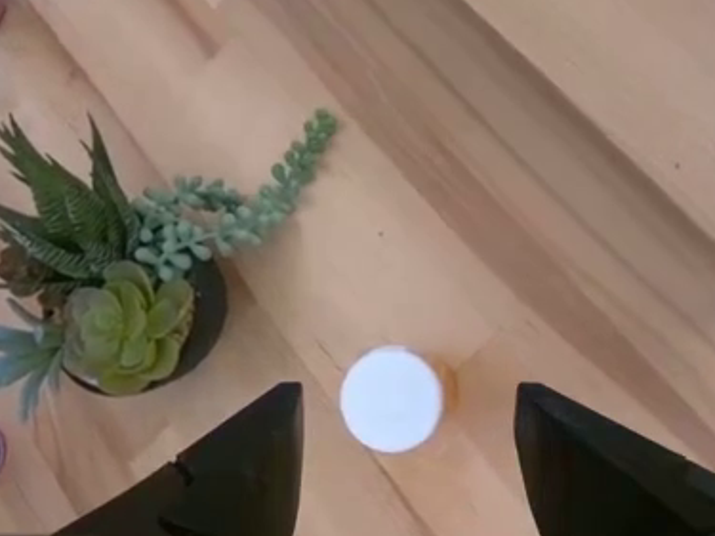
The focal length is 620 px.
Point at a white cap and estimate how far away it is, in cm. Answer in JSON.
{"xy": [393, 384], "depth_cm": 26.9}
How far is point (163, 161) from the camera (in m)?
0.395
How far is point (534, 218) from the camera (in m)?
0.320
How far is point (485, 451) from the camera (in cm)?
32.0
